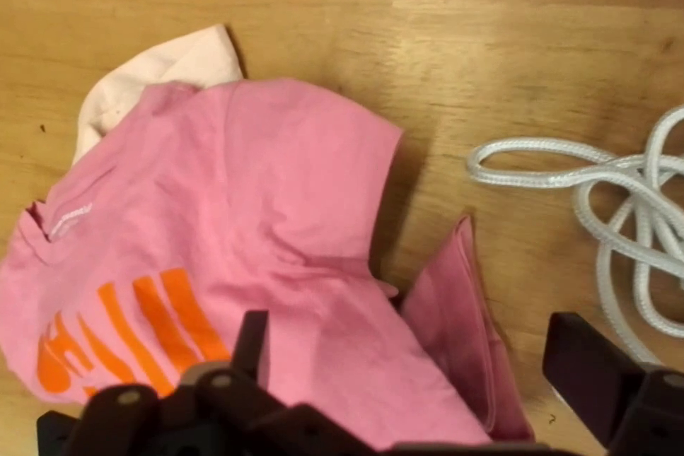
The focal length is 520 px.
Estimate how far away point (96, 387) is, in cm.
27.9
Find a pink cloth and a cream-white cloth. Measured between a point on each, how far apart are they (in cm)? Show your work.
Pink cloth: pixel (207, 216), depth ≈ 24.2 cm
Cream-white cloth: pixel (194, 59), depth ≈ 27.1 cm
Gap across the image ≈ 8.6 cm
Depth gap = 27.1 - 24.2 = 2.9 cm
Distance = sqrt(gap across the image^2 + depth gap^2) = sqrt(8.6^2 + 2.9^2) = 9.1 cm
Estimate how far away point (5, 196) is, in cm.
35.8
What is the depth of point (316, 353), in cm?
22.5
